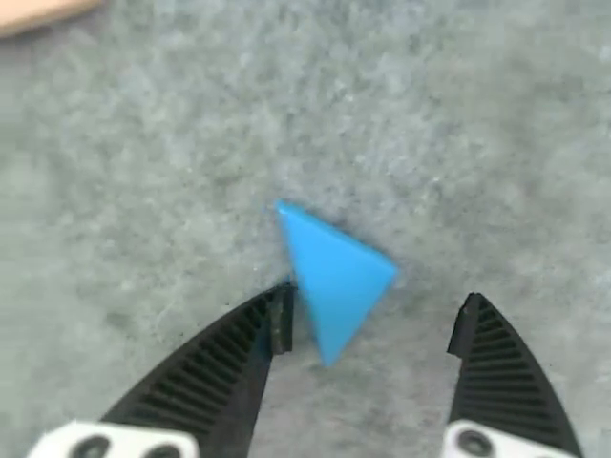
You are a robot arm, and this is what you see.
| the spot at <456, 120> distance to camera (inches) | 4.2 |
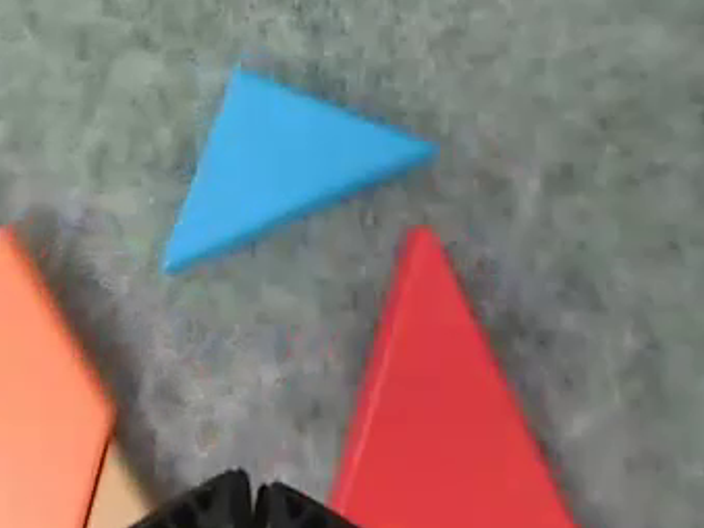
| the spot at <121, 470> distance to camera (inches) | 6.0 |
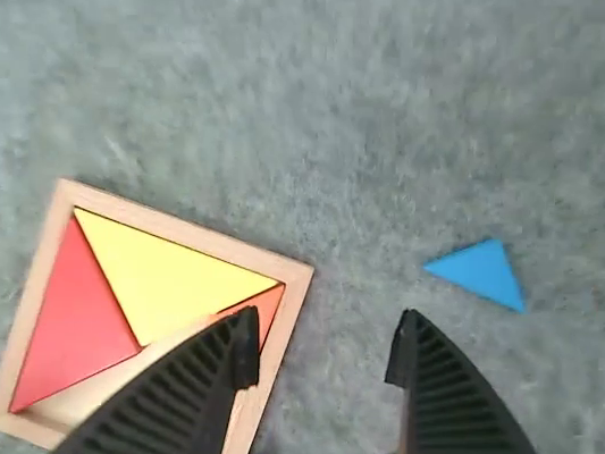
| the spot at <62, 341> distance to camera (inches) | 8.9 |
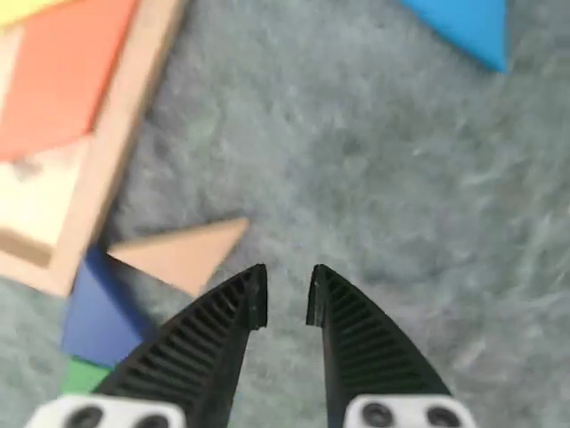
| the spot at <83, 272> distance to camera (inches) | 5.6 |
